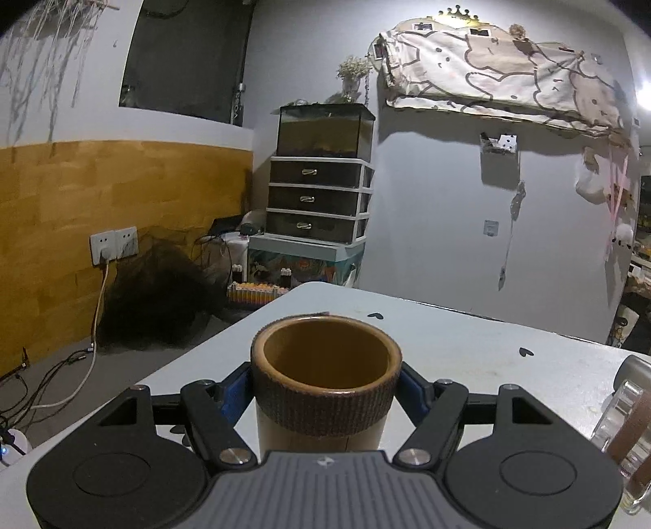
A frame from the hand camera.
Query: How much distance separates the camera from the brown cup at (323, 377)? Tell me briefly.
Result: Depth: 6.5 inches.
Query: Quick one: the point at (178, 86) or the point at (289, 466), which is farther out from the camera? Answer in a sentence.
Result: The point at (178, 86) is farther.
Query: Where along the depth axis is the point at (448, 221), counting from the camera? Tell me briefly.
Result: 39.7 inches, roughly.
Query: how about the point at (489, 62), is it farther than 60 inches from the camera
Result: No
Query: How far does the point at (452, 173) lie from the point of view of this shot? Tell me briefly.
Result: Roughly 37.3 inches.
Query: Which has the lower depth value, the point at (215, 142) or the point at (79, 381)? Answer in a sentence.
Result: It's the point at (79, 381).
